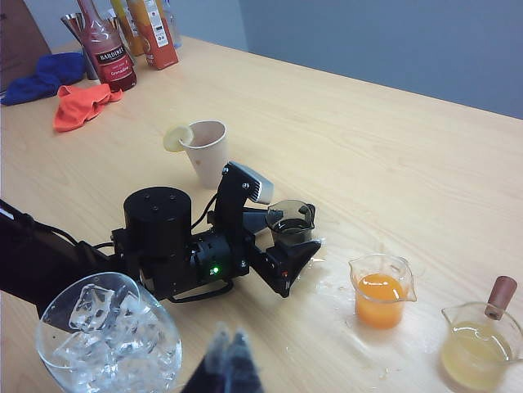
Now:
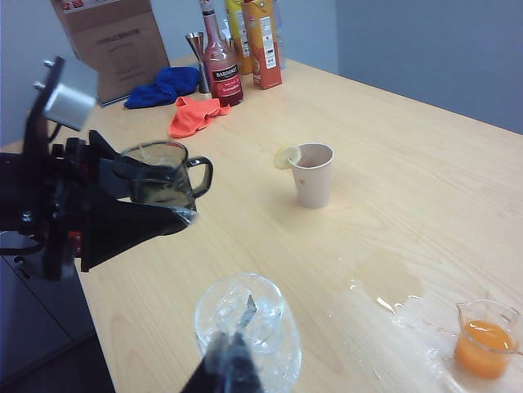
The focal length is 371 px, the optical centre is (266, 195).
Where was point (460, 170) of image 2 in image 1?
[354, 132]
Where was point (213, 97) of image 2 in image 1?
[102, 82]
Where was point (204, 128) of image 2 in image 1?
[94, 118]
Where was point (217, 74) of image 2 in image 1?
[102, 57]
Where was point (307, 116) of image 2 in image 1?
[206, 94]
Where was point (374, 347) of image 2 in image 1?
[279, 318]
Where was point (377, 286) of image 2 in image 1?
hidden
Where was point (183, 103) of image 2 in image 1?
[67, 92]
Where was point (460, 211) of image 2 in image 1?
[355, 171]
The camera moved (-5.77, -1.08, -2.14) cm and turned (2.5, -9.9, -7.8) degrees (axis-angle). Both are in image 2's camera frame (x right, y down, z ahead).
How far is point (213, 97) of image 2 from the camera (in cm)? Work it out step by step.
Same point in image 1: (102, 82)
Lens distortion: small
Without the rotation = (102, 82) rotated by (-2.5, 9.9, 7.8) degrees = (190, 89)
Parallax in x = 190 - 213 = -23 px
Pixels from centre = 190 - 266 = -76 px
Depth = (focal length * move right - pixels from centre * move ahead) / parallax = (371 * (-5.77) - (-76) * (-2.14)) / (-23) = (-2140.67 - 162.64) / (-23) = -2303.31 / (-23) = 100.1 cm
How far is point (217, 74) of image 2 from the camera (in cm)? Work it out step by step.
Same point in image 1: (102, 57)
Lens distortion: small
Without the rotation = (102, 57) rotated by (-2.5, 9.9, 7.8) degrees = (193, 67)
Parallax in x = 193 - 217 = -24 px
Pixels from centre = 193 - 266 = -73 px
Depth = (focal length * move right - pixels from centre * move ahead) / parallax = (371 * (-5.77) - (-73) * (-2.14)) / (-24) = (-2140.67 - 156.22) / (-24) = -2296.89 / (-24) = 95.7 cm
